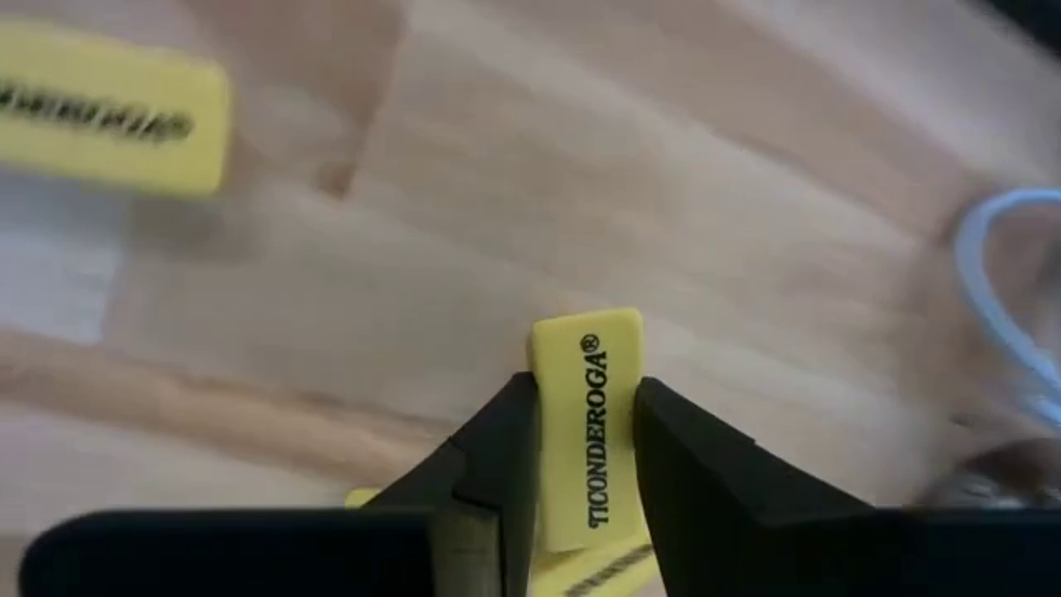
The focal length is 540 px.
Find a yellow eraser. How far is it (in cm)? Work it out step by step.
Pixel: (111, 105)
Opposite edges: (97, 180), (121, 42)
Apparent size = sqrt((121 - 97)**2 + (180 - 42)**2) = 140 px
Actual size ~ 2.3 cm
Depth = focal length * actual size / apparent size = 540 * 2.3 / 140 = 8.9 cm
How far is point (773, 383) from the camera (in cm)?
15.1
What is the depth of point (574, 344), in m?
0.097
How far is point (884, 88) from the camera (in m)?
0.135
